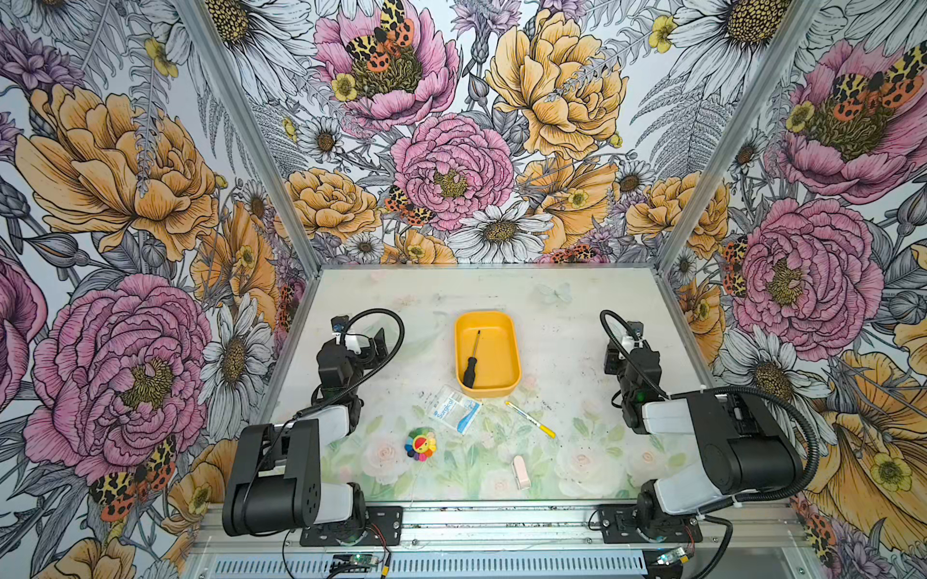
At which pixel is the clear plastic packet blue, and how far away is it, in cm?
(454, 409), 91.4 cm
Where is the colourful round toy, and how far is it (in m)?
(421, 444), 0.849 m
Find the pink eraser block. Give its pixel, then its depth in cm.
(523, 478), 79.1 cm
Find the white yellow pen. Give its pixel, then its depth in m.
(545, 429), 0.886 m
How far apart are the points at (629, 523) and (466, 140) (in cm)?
95.3
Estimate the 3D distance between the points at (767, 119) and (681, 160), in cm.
19.1
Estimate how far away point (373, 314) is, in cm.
76.0
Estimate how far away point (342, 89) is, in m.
0.853
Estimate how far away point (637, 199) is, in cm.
108.6
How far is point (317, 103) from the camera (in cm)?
87.6
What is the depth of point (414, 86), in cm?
85.5
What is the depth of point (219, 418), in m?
0.816
